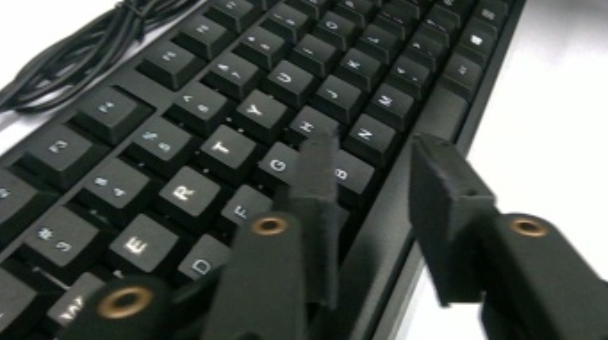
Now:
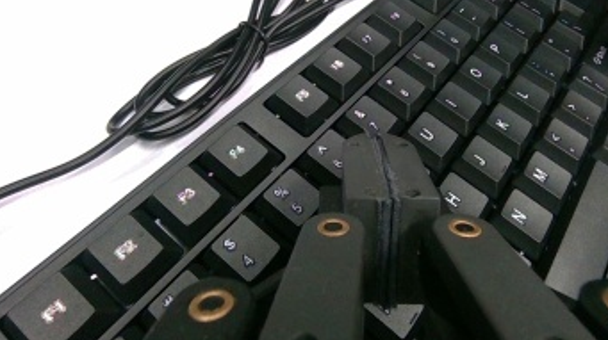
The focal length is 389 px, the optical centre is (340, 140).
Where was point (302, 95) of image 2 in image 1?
[169, 56]
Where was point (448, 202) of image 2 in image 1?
[303, 128]
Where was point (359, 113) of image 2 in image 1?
[222, 66]
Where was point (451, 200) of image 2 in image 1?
[306, 127]
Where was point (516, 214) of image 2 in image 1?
[363, 133]
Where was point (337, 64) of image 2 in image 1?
[203, 28]
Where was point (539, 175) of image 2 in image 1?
[385, 101]
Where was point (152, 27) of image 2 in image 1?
[30, 17]
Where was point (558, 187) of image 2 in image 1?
[402, 109]
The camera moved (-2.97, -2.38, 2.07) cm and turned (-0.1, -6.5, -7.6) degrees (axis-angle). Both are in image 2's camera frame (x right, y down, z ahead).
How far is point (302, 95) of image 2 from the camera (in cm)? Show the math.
Same point in image 1: (169, 56)
Lens distortion: small
With the camera's turn undone = (169, 56) rotated by (0.1, 6.5, 7.6) degrees = (231, 40)
Shift in x = 231 − 302 = -71 px
Pixels from centre = 231 − 340 = -109 px
Depth = (focal length × move right − pixels from centre × move ahead) / shift = (389 × (-2.97) − (-109) × 2.07) / (-71) = (-1155.33 − (-225.63)) / (-71) = -929.7 / (-71) = 13.1 cm
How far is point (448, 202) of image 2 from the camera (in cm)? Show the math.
Same point in image 1: (303, 128)
Lens distortion: small
With the camera's turn undone = (303, 128) rotated by (0.1, 6.5, 7.6) degrees = (349, 126)
Shift in x = 349 − 448 = -99 px
Pixels from centre = 349 − 340 = 9 px
Depth = (focal length × move right − pixels from centre × move ahead) / shift = (389 × (-2.97) − 9 × 2.07) / (-99) = (-1155.33 − 18.63) / (-99) = -1173.96 / (-99) = 11.9 cm
